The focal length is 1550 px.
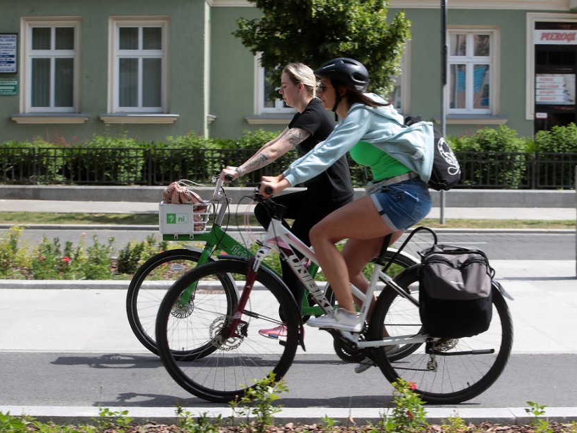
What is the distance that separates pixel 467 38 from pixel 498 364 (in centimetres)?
3446

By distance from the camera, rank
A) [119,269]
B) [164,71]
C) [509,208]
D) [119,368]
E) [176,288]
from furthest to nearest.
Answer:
[164,71], [509,208], [119,269], [119,368], [176,288]

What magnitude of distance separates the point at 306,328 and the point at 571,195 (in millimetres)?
22842

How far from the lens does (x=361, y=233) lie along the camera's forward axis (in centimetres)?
830

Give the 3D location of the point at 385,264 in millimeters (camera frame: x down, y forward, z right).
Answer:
(279, 8929, 562)

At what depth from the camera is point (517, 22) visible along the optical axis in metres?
41.7

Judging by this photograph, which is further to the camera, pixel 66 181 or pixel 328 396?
pixel 66 181

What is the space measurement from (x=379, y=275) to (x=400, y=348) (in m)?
0.46

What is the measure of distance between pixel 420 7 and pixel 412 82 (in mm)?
2030

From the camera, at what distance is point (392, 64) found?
97.1 ft

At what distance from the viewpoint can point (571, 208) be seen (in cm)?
3415

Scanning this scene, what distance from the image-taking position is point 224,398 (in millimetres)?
8469

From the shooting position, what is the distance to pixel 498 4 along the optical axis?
136 ft

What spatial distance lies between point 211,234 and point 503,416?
2.57 metres

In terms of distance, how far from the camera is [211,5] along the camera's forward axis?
133 ft

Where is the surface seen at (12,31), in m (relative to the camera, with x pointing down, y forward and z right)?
(-4.73, 39.45, -7.05)

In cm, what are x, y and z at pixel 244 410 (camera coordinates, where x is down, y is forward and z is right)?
(99, 792, -23)

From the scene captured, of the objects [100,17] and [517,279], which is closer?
[517,279]

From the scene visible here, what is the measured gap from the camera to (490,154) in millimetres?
34682

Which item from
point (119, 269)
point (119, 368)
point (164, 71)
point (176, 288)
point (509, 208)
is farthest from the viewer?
point (164, 71)

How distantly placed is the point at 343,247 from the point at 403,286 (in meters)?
0.52

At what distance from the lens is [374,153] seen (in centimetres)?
844

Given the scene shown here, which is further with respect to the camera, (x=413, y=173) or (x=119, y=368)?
(x=119, y=368)
